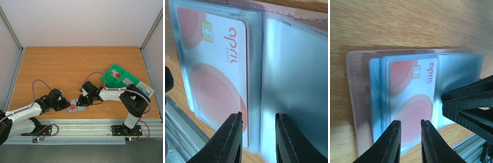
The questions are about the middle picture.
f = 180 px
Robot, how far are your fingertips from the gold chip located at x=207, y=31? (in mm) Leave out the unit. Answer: 55
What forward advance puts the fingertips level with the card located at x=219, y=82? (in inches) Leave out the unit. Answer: 0.8
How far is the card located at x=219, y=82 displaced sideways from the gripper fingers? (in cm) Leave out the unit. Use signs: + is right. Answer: -2.4
